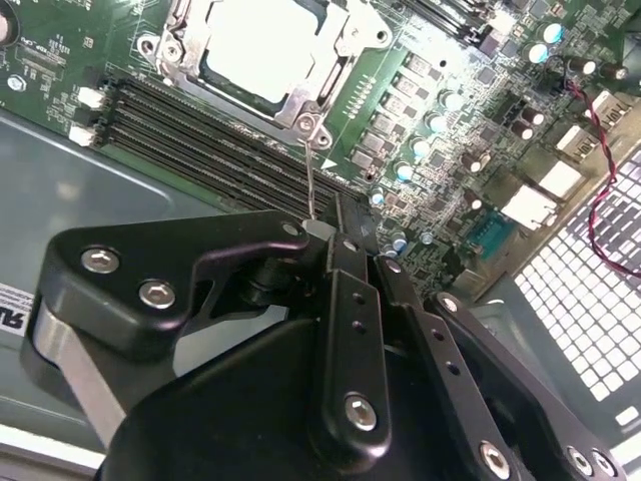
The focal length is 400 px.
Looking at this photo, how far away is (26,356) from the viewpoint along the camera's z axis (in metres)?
0.08

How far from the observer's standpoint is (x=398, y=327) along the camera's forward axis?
0.10 meters

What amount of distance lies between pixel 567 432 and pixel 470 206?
14.9 centimetres

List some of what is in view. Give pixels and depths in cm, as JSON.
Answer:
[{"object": "cpu", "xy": [262, 42], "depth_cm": 18.0}, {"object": "socket", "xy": [305, 95], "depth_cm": 19.3}]

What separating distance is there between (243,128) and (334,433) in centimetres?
17.6

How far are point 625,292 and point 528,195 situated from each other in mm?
61

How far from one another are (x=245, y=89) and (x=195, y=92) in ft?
0.09

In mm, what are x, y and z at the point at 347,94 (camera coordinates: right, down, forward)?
(14, -72, 198)

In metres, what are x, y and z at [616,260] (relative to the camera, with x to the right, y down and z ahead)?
(0.121, 0.009, 0.160)

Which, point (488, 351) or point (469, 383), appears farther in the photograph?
point (488, 351)

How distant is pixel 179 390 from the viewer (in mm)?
61

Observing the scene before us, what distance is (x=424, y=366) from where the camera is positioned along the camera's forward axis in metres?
0.08

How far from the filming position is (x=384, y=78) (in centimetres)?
19.4

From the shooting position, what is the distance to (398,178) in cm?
22.0

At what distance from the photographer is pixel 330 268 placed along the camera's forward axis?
4.15 inches

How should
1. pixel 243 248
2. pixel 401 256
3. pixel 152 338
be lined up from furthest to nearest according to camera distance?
pixel 401 256, pixel 243 248, pixel 152 338

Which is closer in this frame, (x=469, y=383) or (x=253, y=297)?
(x=469, y=383)

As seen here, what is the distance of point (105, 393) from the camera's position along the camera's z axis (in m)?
0.06
